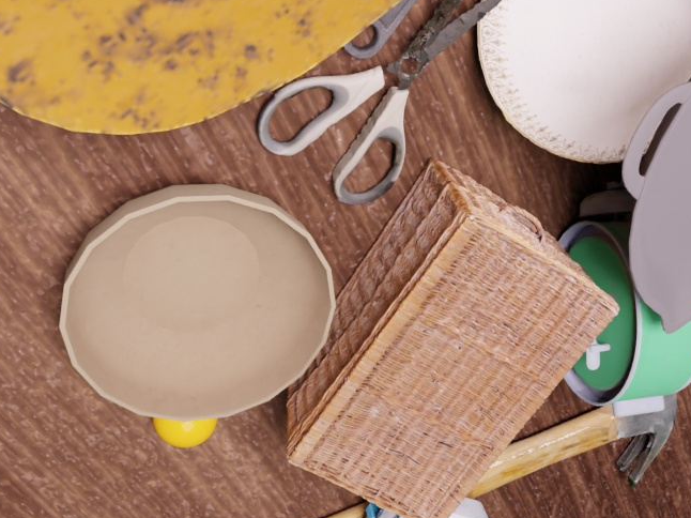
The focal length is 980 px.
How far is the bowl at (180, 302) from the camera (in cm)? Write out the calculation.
Opposite edges: (60, 304), (336, 304)
Actual size: about 16.2 cm
Apparent size = 336 - 60 = 276 px
Distance from the camera = focal length * actual size / apparent size = 980 * 16.2 / 276 = 57.5 cm
